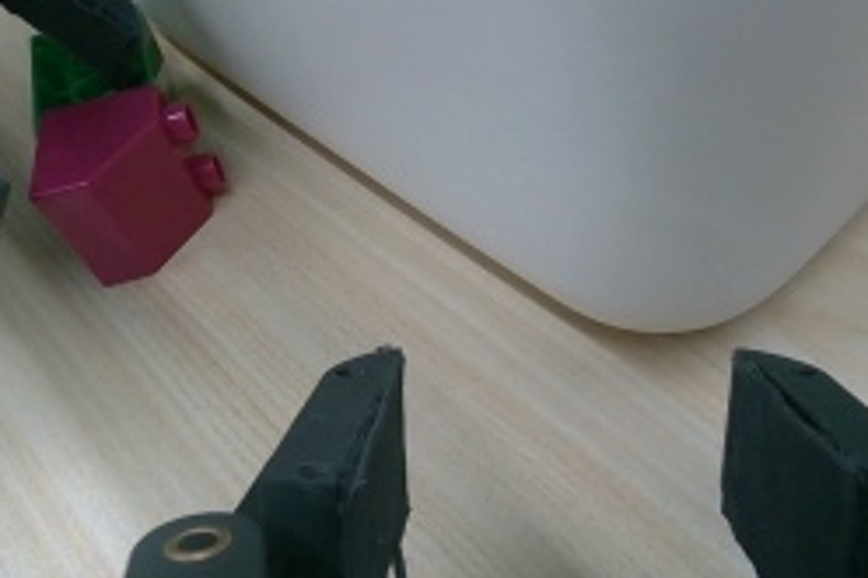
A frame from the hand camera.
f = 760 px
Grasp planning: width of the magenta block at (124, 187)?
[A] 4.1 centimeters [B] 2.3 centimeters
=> A
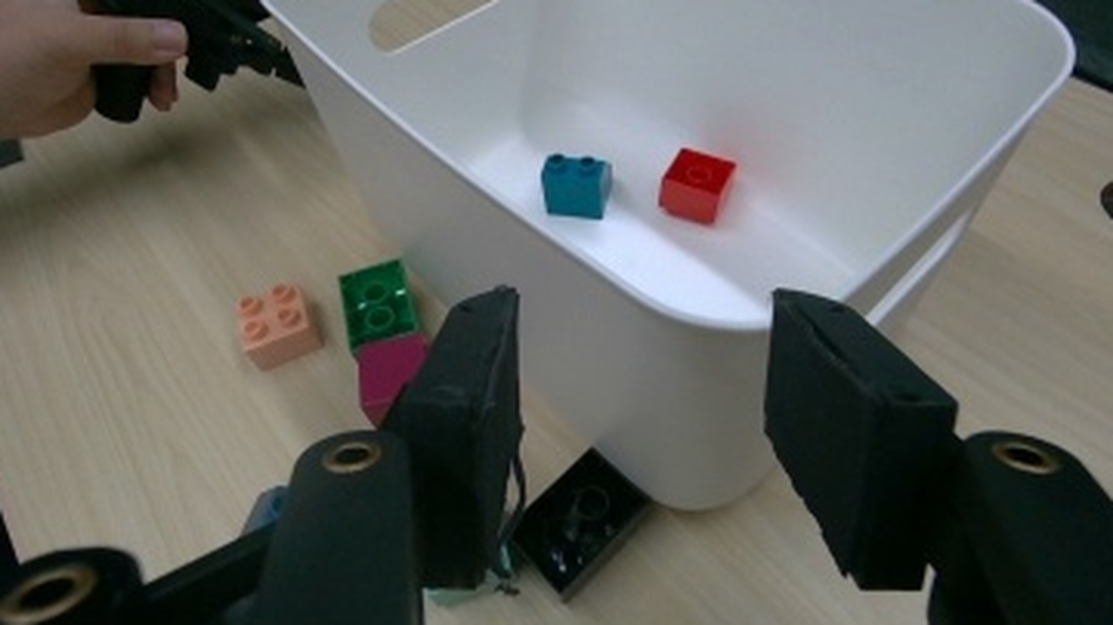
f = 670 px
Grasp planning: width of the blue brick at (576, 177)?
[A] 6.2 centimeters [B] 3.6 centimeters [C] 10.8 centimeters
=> B
